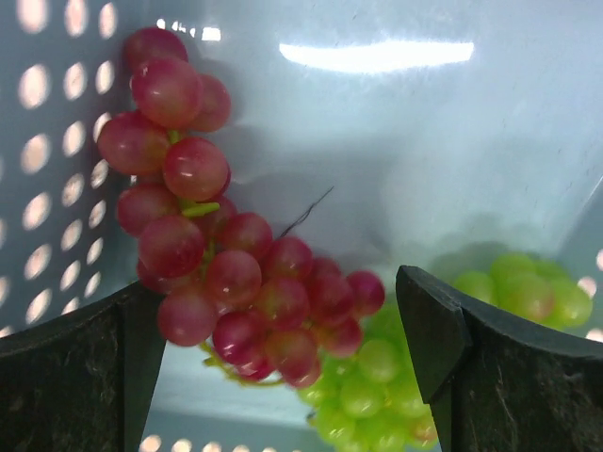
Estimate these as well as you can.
**Question:** Of pixel (151, 66) and pixel (358, 207), which sits deeper in the scene? Answer in JSON.
**Answer:** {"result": "pixel (358, 207)"}

**Question:** Tell me the distance from the viewpoint to pixel (274, 434). Measure in inches. Answer in JSON.
**Answer:** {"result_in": 7.9}

**Question:** depth check: pixel (330, 393) vs pixel (178, 201), which is farther
Answer in JSON.
**Answer:** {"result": "pixel (330, 393)"}

